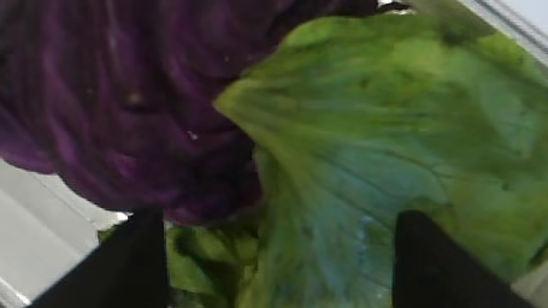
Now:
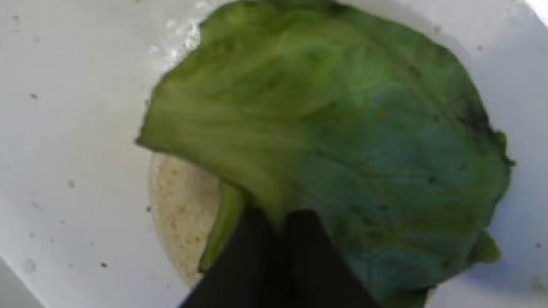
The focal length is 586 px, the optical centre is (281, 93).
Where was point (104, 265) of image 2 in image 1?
out of view
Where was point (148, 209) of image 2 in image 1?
out of view
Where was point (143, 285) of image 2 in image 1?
out of view
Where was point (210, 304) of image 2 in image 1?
on the gripper
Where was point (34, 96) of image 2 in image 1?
out of view
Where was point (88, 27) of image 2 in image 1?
out of view
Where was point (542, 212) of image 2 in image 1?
out of view
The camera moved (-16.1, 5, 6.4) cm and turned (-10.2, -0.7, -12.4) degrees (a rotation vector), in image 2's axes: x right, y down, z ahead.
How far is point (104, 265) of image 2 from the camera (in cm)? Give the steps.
Same point in image 1: out of view, so can't triangulate
Estimated depth ≈ 18.9 cm
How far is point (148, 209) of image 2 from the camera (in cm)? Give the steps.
Same point in image 1: out of view, so can't triangulate
Estimated depth ≈ 18.3 cm
